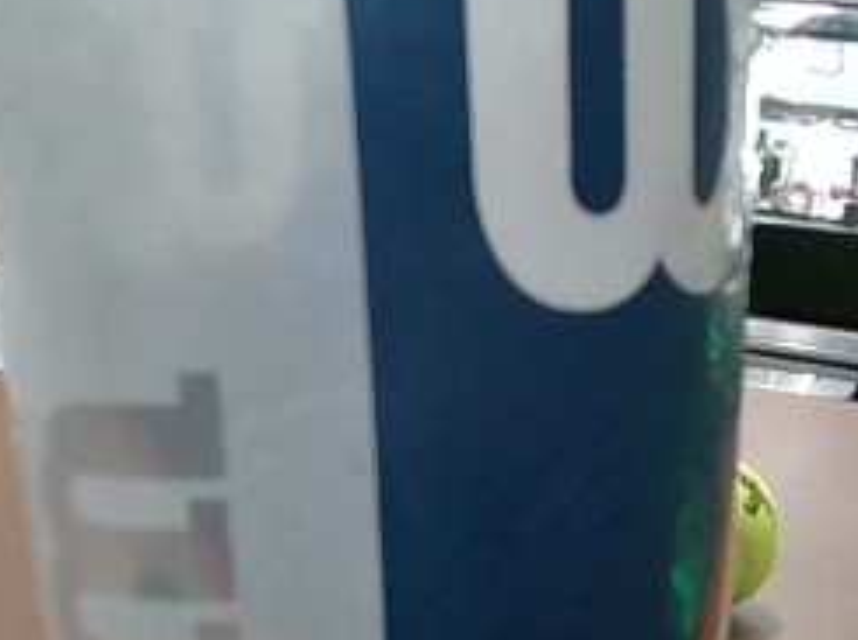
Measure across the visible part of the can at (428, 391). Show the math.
Physical size ≈ 5.0 cm
Endpoints: (8, 391), (740, 391)
Apparent size = 740 − 8 = 732 px
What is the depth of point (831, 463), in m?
0.914
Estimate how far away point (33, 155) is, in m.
0.082
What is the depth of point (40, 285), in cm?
8.4
